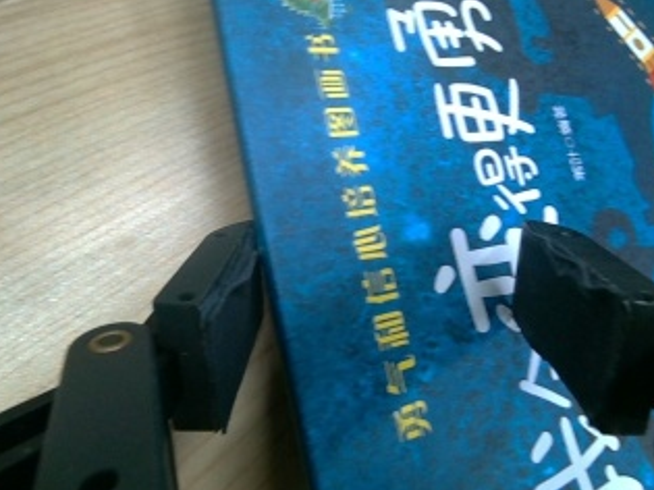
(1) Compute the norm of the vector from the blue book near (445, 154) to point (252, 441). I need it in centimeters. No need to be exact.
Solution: 8
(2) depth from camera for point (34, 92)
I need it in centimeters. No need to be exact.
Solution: 11
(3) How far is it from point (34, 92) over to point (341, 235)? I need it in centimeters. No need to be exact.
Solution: 8
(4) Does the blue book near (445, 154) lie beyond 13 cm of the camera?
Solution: Nope
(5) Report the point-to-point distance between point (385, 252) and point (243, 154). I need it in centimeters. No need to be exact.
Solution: 3
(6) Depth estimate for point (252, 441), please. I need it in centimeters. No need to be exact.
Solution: 11
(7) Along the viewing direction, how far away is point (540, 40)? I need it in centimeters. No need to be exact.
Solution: 13
